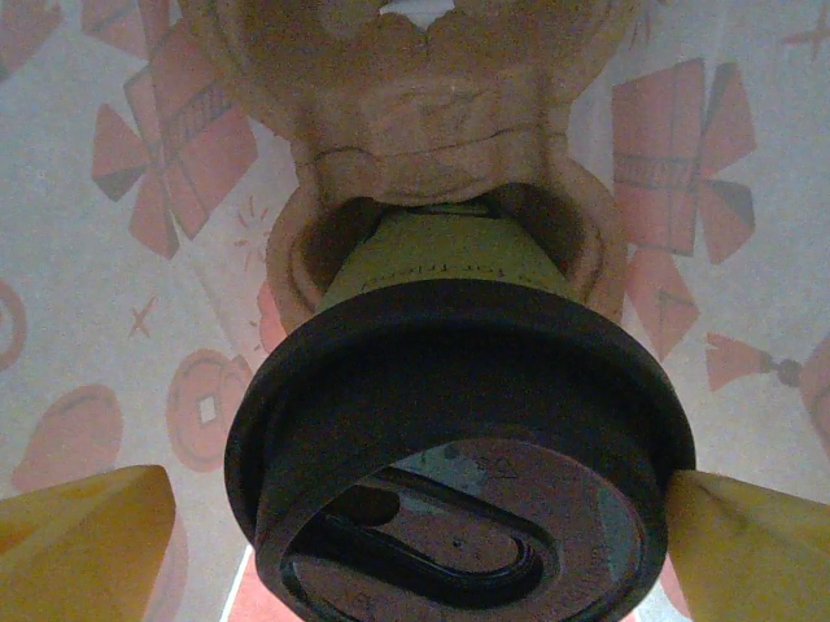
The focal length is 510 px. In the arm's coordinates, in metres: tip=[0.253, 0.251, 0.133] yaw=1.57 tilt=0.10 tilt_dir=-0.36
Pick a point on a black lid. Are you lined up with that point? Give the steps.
Black lid: at (453, 436)
Going straight down, the gripper lands at: (419, 493)
Gap right in the image ≈ 0.005 m
Gap up in the image ≈ 0.022 m
Image right, in the arm's axes = (cos(yaw), sin(yaw)) = (cos(1.57), sin(1.57)) = (0.001, 1.000)
Image up, in the arm's axes = (-sin(yaw), cos(yaw)) = (-1.000, 0.001)
Move = gap right × image right + gap up × image up = 0.005 × (0.001, 1.000) + 0.022 × (-1.000, 0.001) = (-0.022, 0.005) m
Target = tip + move = (0.253, 0.251) + (-0.022, 0.005) = (0.231, 0.256) m
Length of the move = √((-0.022)² + 0.005²) = 0.023 m
Lined up (within 0.02 m)? 0.023 ≥ 0.02, so no
